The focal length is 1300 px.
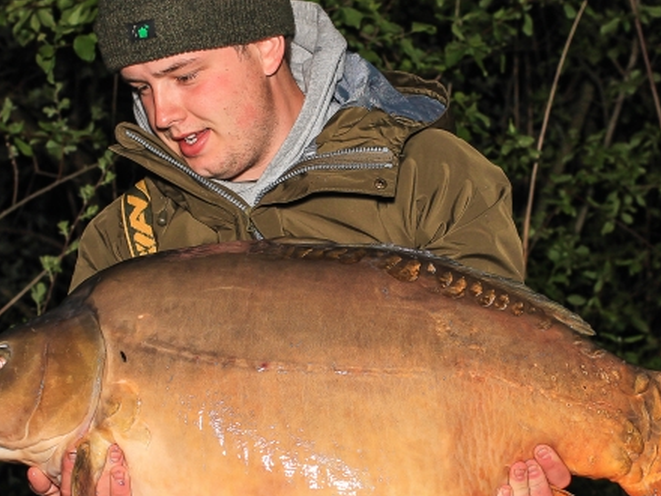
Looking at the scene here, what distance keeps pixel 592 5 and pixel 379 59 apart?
3.42 ft

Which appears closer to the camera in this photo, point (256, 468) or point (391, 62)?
point (256, 468)

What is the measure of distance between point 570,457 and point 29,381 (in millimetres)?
751

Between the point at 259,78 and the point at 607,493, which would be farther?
the point at 607,493

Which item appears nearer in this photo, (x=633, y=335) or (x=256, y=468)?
(x=256, y=468)

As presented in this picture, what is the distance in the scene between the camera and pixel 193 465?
1723 mm

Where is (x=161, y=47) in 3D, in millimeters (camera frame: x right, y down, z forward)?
(-294, -349, 2277)

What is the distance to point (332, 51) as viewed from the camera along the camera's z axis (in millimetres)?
2475

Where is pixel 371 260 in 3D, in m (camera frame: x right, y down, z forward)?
(0.06, 0.02, 1.86)

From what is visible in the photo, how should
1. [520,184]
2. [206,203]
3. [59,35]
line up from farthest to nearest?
[520,184]
[59,35]
[206,203]

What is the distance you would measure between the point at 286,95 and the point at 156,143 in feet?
0.87

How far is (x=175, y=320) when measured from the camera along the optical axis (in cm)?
179

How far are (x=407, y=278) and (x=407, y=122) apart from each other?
0.53m

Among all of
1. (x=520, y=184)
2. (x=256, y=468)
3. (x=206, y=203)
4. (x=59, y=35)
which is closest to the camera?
(x=256, y=468)

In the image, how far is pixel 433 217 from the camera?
225 centimetres

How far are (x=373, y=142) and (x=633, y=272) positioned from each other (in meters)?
1.58

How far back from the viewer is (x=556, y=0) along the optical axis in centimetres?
350

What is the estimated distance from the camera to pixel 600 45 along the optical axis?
371cm

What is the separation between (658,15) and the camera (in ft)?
11.0

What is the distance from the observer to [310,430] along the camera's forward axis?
172 cm

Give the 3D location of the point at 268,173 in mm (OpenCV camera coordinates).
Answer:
(-112, -134, 2349)

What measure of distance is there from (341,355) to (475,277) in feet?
0.79

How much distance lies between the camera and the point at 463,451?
1750 mm
